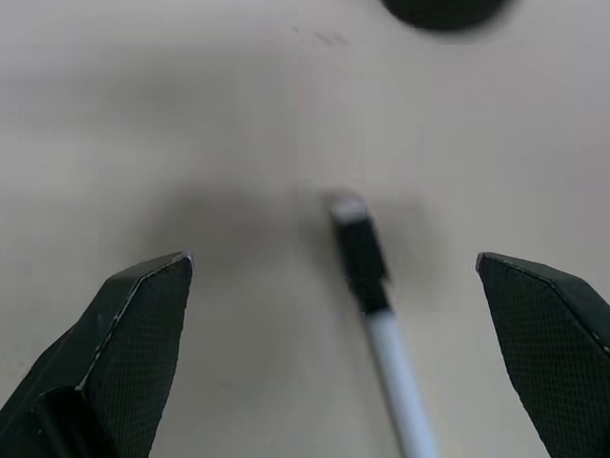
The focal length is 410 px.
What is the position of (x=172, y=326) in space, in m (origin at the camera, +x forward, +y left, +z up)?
(0.085, 0.028, -0.020)

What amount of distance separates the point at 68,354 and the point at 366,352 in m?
0.095

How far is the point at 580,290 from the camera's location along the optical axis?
7.3cm

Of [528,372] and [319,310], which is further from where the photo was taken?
[319,310]

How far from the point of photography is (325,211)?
0.488ft

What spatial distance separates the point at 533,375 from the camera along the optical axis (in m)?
0.078

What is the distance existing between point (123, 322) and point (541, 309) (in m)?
0.074

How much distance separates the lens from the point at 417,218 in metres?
0.148

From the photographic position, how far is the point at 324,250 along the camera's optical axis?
0.144 metres

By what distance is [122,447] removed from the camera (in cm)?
6.3

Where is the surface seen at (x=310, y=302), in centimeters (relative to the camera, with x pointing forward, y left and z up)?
(13.7, -0.2, -2.4)

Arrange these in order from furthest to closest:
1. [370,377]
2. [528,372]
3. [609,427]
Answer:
[370,377]
[528,372]
[609,427]

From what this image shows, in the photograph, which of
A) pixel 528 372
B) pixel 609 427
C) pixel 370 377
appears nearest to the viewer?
pixel 609 427

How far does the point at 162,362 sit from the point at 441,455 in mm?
94

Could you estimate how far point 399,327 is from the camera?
0.137 meters

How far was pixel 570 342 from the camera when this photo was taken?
0.223ft

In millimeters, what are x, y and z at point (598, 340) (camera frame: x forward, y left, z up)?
(63, -45, -17)

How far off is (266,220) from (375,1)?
0.377ft

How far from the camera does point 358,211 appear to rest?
14.9 centimetres

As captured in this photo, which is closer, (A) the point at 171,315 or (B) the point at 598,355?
(B) the point at 598,355

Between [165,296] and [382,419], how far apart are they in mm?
83

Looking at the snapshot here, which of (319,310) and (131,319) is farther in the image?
(319,310)
